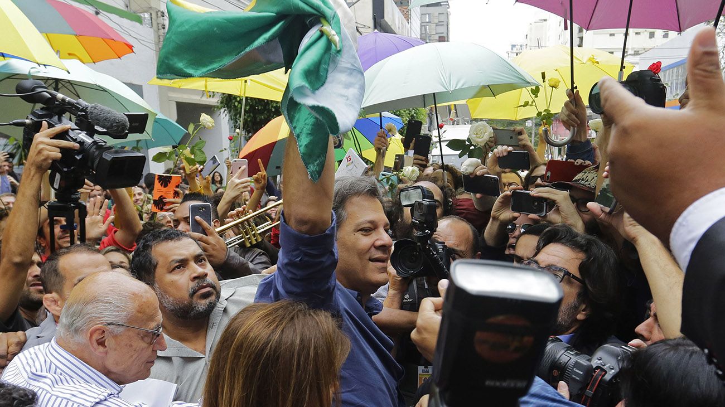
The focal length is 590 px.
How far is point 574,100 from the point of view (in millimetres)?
3916

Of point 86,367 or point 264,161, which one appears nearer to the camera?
point 86,367

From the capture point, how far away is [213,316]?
3.00 metres

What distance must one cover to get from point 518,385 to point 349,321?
1.53 metres

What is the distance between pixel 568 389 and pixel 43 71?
3.65m

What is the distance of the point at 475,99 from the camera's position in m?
7.43

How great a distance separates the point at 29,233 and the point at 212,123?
3.84 meters

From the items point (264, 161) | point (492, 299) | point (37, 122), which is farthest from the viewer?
point (264, 161)

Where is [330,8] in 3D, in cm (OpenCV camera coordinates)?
(-8, -51, 155)

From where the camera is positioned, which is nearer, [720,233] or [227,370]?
[720,233]

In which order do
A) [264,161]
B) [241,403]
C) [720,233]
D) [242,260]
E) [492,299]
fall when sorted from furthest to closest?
[264,161]
[242,260]
[241,403]
[720,233]
[492,299]

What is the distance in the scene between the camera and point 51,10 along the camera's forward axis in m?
5.32

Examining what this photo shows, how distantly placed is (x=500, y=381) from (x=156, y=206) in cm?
467

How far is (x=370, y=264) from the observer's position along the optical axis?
2416mm

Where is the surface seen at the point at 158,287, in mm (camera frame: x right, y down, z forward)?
(-1033, 427, 3004)

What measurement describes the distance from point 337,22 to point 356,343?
1.10m

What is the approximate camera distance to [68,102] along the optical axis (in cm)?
294

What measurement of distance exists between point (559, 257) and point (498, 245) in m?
1.51

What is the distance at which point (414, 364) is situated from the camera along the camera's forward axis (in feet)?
10.4

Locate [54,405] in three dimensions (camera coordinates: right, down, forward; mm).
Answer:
(-926, 608, 1788)

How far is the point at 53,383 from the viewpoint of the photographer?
1915 millimetres

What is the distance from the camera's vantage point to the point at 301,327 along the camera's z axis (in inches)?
63.9

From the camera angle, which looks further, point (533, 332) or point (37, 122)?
point (37, 122)
